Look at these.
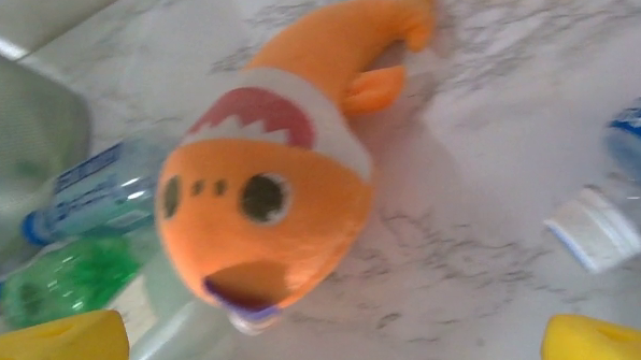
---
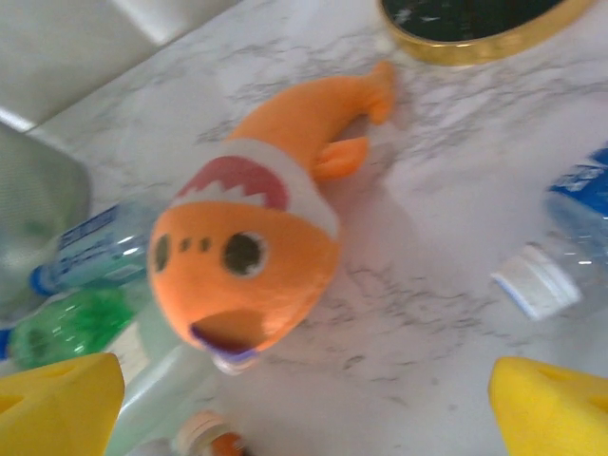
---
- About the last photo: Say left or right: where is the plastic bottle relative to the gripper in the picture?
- left
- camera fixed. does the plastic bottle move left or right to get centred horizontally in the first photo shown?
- right
